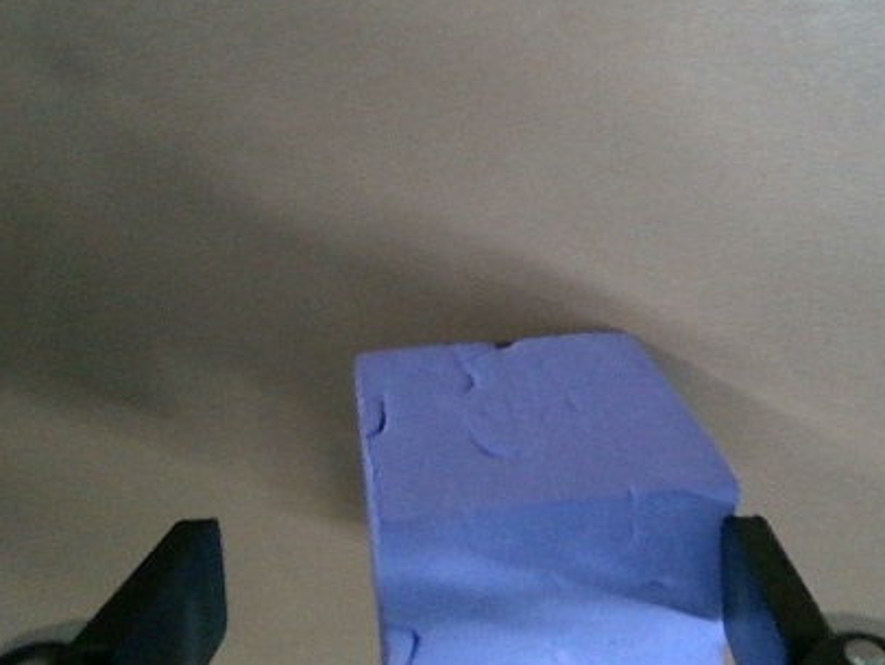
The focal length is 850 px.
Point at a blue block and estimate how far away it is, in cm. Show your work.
Location: (550, 493)
Edge pixels: (375, 560), (718, 531)
Size in pixels = sqrt((718 - 375)^2 + (560 - 531)^2) = 344 px
Physical size: about 5.7 cm
Distance = focal length * physical size / size in pixels = 850 * 5.7 / 344 = 14.1 cm
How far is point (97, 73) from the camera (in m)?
0.18
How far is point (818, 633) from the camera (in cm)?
11.2
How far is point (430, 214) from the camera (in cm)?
18.2
